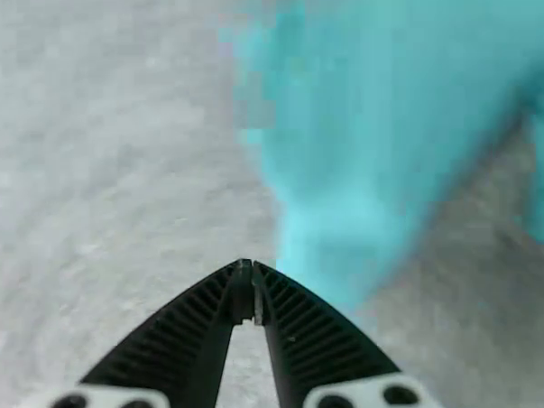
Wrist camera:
- camera depth of the spot at pixel (354,222): 17.9 cm
- the spot at pixel (130,59) z-depth: 16.7 cm
- farther target (the spot at pixel (334,379), the spot at pixel (255,13)): The spot at pixel (255,13)
